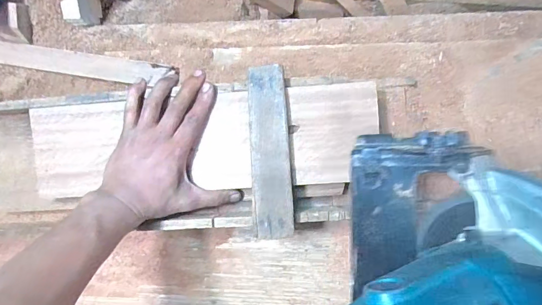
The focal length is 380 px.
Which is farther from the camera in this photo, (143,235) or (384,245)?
(143,235)

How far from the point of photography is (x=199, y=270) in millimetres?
524

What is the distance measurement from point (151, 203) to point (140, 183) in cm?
2.4

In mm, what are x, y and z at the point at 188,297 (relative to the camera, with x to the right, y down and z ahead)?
(-115, 203, 525)

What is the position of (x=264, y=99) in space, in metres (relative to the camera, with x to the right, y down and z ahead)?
(-0.007, -0.059, 0.417)

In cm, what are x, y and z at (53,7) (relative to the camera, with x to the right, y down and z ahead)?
(-32.0, -21.4, 55.2)

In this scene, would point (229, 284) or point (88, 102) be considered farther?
point (229, 284)

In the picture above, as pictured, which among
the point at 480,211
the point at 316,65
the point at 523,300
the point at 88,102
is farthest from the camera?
the point at 316,65

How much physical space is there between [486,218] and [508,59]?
271mm

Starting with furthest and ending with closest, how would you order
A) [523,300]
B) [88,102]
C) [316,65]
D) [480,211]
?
1. [316,65]
2. [88,102]
3. [480,211]
4. [523,300]

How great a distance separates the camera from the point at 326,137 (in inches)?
16.81

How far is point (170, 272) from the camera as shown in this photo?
537mm

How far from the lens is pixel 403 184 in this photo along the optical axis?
389 mm

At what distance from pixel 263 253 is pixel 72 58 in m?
0.40

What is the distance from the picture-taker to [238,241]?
1.735 ft

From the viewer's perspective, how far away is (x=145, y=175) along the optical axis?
40.5cm

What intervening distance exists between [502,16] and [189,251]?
0.54 m

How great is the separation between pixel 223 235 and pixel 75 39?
1.199 feet

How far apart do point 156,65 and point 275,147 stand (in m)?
0.24

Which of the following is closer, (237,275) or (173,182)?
(173,182)

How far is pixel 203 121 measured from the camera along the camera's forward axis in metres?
0.43

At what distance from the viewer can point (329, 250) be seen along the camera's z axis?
20.20 inches

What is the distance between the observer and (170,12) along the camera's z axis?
25.36 inches
